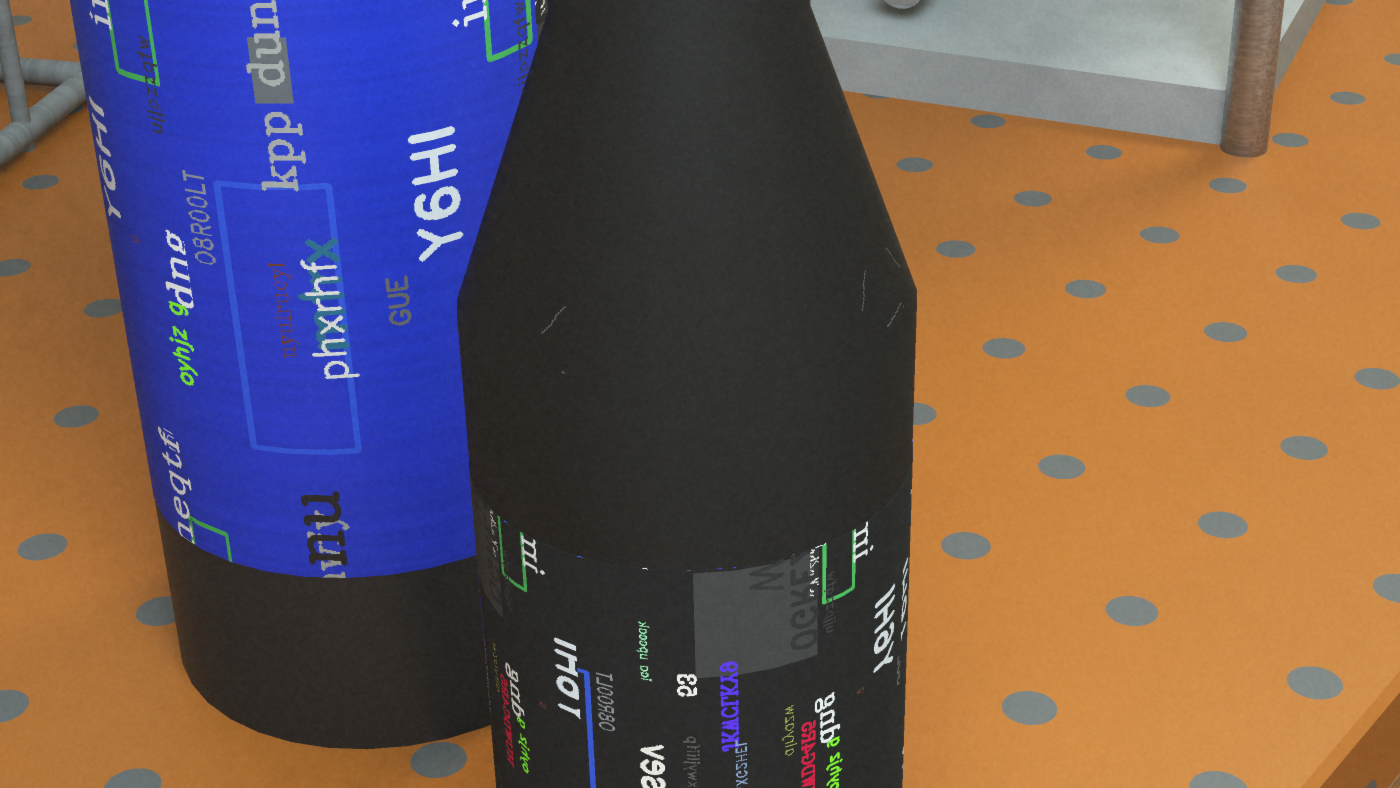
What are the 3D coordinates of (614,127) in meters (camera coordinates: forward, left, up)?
(0.259, 0.010, 0.031)

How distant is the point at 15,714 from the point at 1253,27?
0.395 m

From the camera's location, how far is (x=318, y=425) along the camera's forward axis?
0.392 meters

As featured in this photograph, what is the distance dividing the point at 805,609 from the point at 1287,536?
9.17 inches

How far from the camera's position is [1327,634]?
0.454 m

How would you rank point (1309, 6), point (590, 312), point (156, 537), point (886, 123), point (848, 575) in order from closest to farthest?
point (590, 312) → point (848, 575) → point (156, 537) → point (886, 123) → point (1309, 6)

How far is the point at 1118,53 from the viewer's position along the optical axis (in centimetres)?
68.8

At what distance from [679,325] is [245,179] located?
0.133 m

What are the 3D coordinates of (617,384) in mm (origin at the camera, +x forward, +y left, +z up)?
(264, 10, 1)

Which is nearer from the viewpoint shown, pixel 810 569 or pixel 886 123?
pixel 810 569

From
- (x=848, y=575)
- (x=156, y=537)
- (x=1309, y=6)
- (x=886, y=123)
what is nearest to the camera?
(x=848, y=575)

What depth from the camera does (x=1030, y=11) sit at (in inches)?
28.44

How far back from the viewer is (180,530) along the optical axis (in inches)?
16.56

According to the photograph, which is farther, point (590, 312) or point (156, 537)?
point (156, 537)

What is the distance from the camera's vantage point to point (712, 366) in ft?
0.863

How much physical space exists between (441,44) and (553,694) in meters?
0.123

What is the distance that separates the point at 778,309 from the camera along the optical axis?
26.4 cm

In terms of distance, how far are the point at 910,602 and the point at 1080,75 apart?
0.864 ft

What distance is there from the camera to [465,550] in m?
0.412

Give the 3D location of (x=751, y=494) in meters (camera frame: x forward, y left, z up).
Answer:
(0.271, -0.006, -0.012)

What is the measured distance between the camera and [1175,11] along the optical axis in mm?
720

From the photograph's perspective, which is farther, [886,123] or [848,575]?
[886,123]

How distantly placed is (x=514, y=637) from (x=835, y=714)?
44 millimetres
